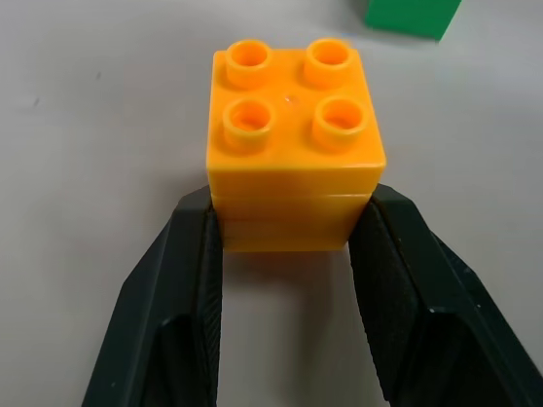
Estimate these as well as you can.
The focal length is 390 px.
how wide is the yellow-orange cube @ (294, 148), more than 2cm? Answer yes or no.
Yes

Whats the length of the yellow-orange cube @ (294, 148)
Measured along its longest side, the yellow-orange cube @ (294, 148) is about 4.8cm.

